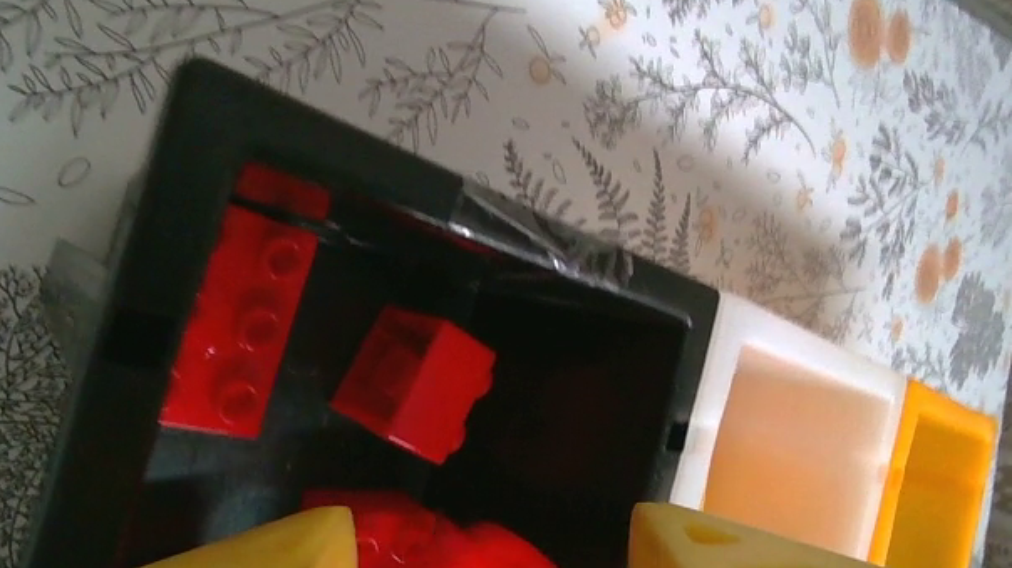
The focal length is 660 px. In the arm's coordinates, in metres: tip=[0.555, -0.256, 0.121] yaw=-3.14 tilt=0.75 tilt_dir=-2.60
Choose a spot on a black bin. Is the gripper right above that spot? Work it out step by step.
Black bin: pixel (158, 327)
Spot straight below the gripper: (266, 405)
Gap right in the picture ≈ -0.040 m
Gap up in the picture ≈ 0.033 m
Picture right, in the arm's axes = (cos(yaw), sin(yaw)) = (cos(-3.14), sin(-3.14)) = (-1.000, -0.002)
Picture up, in the arm's axes = (-sin(yaw), cos(yaw)) = (0.002, -1.000)
Move = gap right × picture right + gap up × picture up = -0.040 × (-1.000, -0.002) + 0.033 × (0.002, -1.000) = (0.040, -0.033) m
New position = tip + move = (0.555, -0.256) + (0.040, -0.033) = (0.595, -0.289) m
Distance to move = √(0.040² + (-0.033)²) = 0.052 m
Lined up (within 0.02 m)? 0.052 ≥ 0.02, so no
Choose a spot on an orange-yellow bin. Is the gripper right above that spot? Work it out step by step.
Orange-yellow bin: pixel (937, 478)
Spot straight below the gripper: (266, 405)
Gap right in the picture ≈ 0.296 m
Gap up in the picture ≈ -0.077 m
Picture right, in the arm's axes = (cos(yaw), sin(yaw)) = (cos(-3.14), sin(-3.14)) = (-1.000, -0.002)
Picture up, in the arm's axes = (-sin(yaw), cos(yaw)) = (0.002, -1.000)
Move = gap right × picture right + gap up × picture up = 0.296 × (-1.000, -0.002) + (-0.077) × (0.002, -1.000) = (-0.296, 0.076) m
New position = tip + move = (0.555, -0.256) + (-0.296, 0.076) = (0.259, -0.180) m
Distance to move = √((-0.296)² + 0.076²) = 0.306 m
Lined up (within 0.02 m)? 0.306 ≥ 0.02, so no
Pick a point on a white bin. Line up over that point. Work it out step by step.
White bin: pixel (714, 394)
Spot straight below the gripper: (266, 405)
Gap right in the picture ≈ 0.078 m
Gap up in the picture ≈ 0.004 m
Picture right, in the arm's axes = (cos(yaw), sin(yaw)) = (cos(-3.14), sin(-3.14)) = (-1.000, -0.002)
Picture up, in the arm's axes = (-sin(yaw), cos(yaw)) = (0.002, -1.000)
Move = gap right × picture right + gap up × picture up = 0.078 × (-1.000, -0.002) + 0.004 × (0.002, -1.000) = (-0.078, -0.004) m
New position = tip + move = (0.555, -0.256) + (-0.078, -0.004) = (0.477, -0.260) m
Distance to move = √((-0.078)² + (-0.004)²) = 0.078 m
Lined up before moving (within 0.02 m)? 0.078 ≥ 0.02, so no
